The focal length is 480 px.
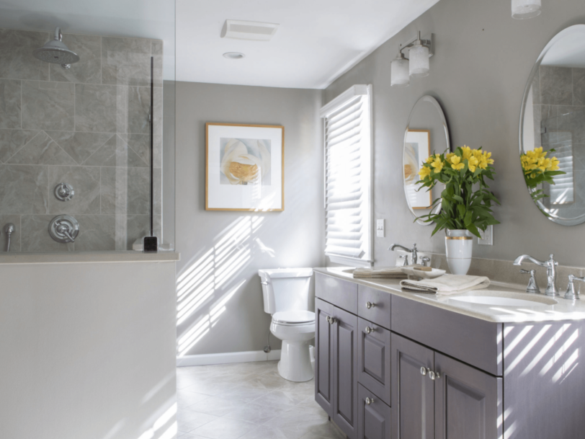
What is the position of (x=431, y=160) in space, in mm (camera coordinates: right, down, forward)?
(636, -269, 2209)

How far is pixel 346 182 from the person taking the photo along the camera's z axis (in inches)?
149

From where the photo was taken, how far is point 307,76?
12.9 feet

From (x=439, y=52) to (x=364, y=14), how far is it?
50 centimetres

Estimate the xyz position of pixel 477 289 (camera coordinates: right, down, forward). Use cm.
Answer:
(72, 27, 187)

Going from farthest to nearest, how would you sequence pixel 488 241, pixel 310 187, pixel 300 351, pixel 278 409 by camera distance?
pixel 310 187
pixel 300 351
pixel 278 409
pixel 488 241

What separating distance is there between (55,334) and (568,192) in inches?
75.0

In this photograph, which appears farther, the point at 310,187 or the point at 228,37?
the point at 310,187

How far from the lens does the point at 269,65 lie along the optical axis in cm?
366

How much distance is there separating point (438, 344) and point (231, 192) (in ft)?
8.95

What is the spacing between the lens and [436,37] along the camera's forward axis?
8.55 ft

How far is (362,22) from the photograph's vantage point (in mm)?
2885

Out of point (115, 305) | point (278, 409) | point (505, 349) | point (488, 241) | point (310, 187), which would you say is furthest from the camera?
point (310, 187)

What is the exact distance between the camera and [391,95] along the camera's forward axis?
310 cm

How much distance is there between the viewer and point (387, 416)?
2009 mm

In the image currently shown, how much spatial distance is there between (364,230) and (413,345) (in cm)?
166

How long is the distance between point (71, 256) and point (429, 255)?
5.80 feet

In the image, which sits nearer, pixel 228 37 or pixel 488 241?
pixel 488 241

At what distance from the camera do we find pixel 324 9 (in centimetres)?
270

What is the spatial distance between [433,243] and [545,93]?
38.8 inches

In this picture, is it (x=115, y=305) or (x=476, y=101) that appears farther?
(x=476, y=101)

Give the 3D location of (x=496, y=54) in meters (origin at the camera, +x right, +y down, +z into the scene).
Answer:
(0.90, -0.73, 2.16)

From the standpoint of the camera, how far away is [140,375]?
5.72 feet
